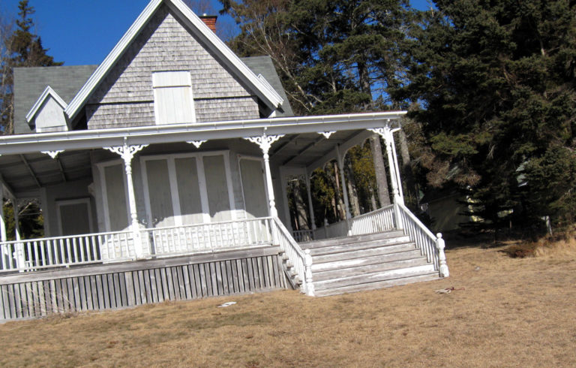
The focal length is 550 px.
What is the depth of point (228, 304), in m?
11.406
